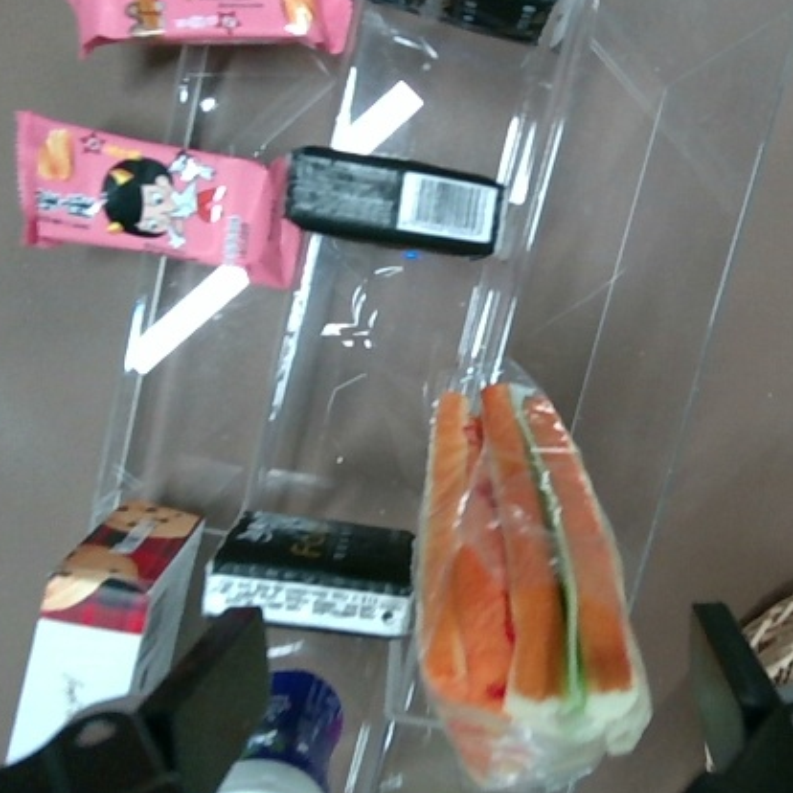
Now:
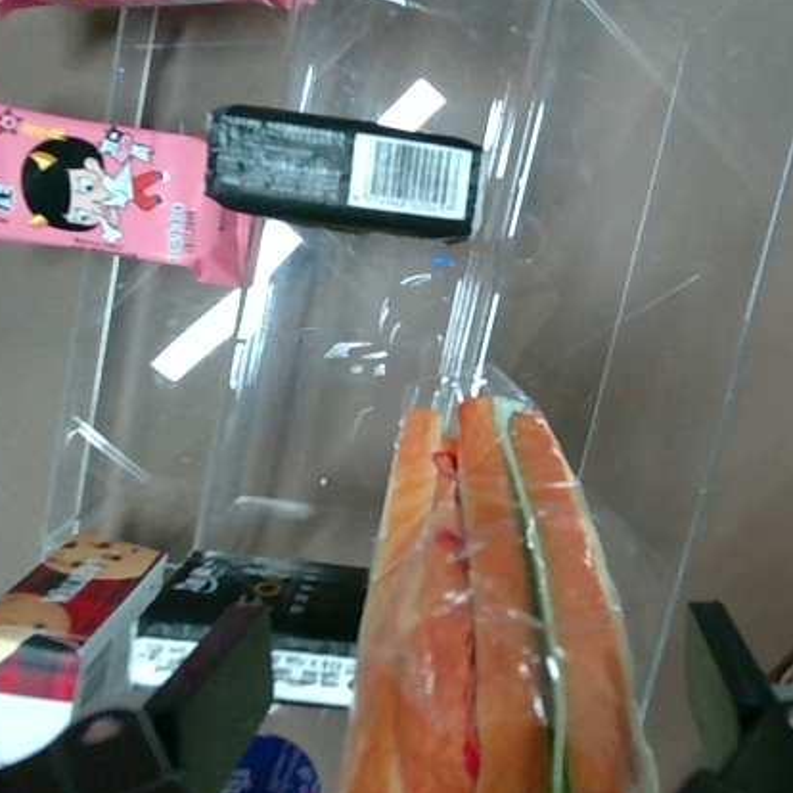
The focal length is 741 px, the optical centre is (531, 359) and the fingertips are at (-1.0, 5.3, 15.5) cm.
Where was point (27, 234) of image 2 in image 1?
[104, 239]
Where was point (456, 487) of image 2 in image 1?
[485, 451]
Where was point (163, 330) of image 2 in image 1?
[209, 323]
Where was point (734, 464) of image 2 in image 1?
[697, 450]
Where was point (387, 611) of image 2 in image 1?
[439, 539]
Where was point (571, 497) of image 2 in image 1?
[573, 459]
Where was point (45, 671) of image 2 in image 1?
[119, 608]
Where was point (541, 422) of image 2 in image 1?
[547, 404]
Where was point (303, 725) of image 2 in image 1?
[330, 662]
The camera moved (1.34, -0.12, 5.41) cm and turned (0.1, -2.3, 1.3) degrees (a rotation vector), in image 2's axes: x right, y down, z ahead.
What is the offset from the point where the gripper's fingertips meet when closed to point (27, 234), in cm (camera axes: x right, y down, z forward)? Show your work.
Same point in image 1: (104, 239)
Lens distortion: small
With the camera's turn undone = (104, 239) rotated by (-0.1, 2.3, -1.3) degrees = (140, 252)
Shift in x = 140 - 27 = 113 px
Pixels from centre = 140 - 531 = -391 px
Depth = (focal length * move right - pixels from centre * move ahead) / shift = (741 * 1.34 - (-391) * 5.41) / 113 = (992.94 - (-2115.31)) / 113 = 3108.25 / 113 = 27.5 cm
Right of the camera: about -18.9 cm
Down from the camera: about -4.7 cm
From the fingertips = (right, down, depth) - fingertips = (-18.9, -4.7, 27.5) - (-1.0, 5.3, 15.5) = (-17.9, -10.0, 12.0) cm
Between the fingers? no
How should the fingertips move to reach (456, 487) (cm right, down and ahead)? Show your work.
Same point in image 1: (485, 451)
Lens distortion: small
With the camera's turn undone = (485, 451) rotated by (-0.1, 2.3, -1.3) degrees = (517, 453)
Shift in x = 517 - 456 = 61 px
Pixels from centre = 517 - 531 = -14 px
Depth = (focal length * move right - pixels from centre * move ahead) / shift = (741 * 1.34 - (-14) * 5.41) / 61 = (992.94 - (-75.74)) / 61 = 1068.68 / 61 = 17.5 cm
Right of the camera = (x - centre x) * depth / focal length = (456 - 531) * 17.5 / 741 = -1.8 cm
Down from the camera = (y - centre y) * depth / focal length = (487 - 359) * 17.5 / 741 = 3.0 cm
From the fingertips = (right, down, depth) - fingertips = (-1.8, 3.0, 17.5) - (-1.0, 5.3, 15.5) = (-0.8, -2.3, 2.0) cm
Between the fingers? no
